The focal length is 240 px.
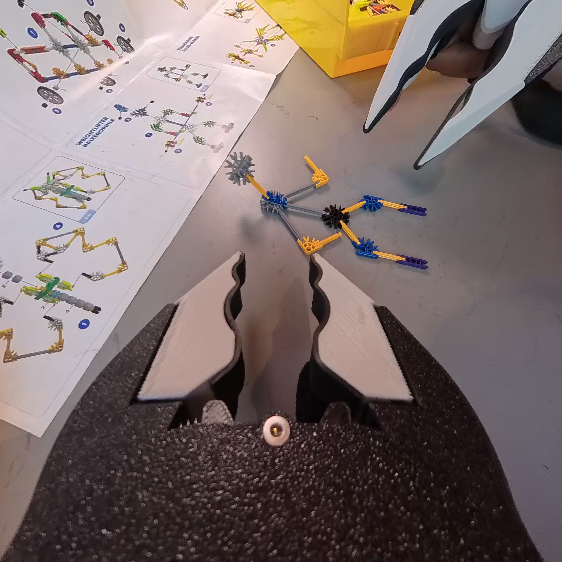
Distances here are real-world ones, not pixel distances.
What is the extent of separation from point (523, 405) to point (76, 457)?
22.0 centimetres

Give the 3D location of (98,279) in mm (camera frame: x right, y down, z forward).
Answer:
(-131, -1, 169)

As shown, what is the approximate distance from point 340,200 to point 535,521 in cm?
22.9

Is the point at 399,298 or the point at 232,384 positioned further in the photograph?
the point at 399,298

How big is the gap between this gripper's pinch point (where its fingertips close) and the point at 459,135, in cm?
14.8

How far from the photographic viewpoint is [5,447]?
127 millimetres

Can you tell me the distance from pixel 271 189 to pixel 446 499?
0.210 metres

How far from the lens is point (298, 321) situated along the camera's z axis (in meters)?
0.163

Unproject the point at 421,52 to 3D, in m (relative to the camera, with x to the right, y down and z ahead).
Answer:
(0.091, -0.148, 0.153)

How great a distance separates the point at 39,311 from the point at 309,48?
0.389 meters

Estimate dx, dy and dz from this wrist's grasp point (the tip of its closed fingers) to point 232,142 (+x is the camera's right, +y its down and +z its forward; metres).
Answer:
(-0.047, -0.122, 0.080)

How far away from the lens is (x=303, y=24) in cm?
28.2

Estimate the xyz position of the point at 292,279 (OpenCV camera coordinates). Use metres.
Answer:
(0.009, -0.001, 0.176)

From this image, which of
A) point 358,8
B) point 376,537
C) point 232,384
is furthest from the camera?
point 358,8

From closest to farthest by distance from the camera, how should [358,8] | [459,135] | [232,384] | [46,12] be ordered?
[232,384] → [459,135] → [46,12] → [358,8]

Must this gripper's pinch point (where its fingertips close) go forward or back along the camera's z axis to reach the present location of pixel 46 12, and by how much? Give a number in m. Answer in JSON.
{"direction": "forward", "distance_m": 0.064}

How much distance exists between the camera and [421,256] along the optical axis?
0.617 ft

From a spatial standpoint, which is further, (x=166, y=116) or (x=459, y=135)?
(x=166, y=116)

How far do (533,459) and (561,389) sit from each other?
51 millimetres

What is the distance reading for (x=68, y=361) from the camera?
0.146 m

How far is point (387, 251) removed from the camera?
0.189 meters

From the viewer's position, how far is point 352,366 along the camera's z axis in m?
0.071

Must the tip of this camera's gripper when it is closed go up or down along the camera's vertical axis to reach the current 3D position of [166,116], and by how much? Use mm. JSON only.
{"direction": "up", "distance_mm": 155}

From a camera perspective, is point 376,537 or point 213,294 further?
point 213,294

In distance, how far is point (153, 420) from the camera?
2.26 inches

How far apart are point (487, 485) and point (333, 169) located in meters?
0.229

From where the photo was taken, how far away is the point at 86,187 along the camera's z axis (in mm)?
200
